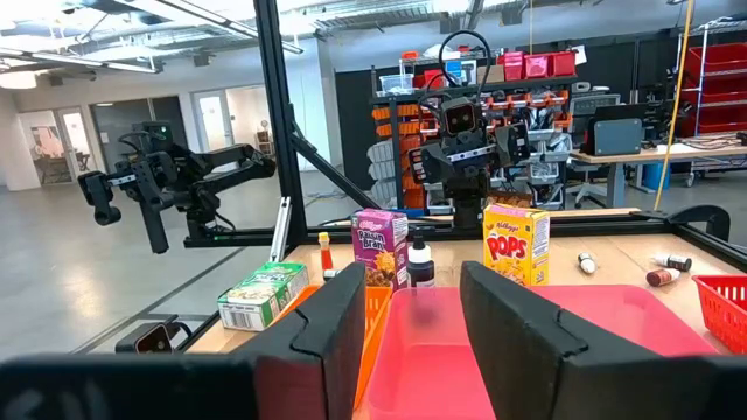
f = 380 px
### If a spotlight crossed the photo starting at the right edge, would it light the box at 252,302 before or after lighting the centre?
After.

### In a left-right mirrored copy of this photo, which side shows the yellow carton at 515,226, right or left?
Left.

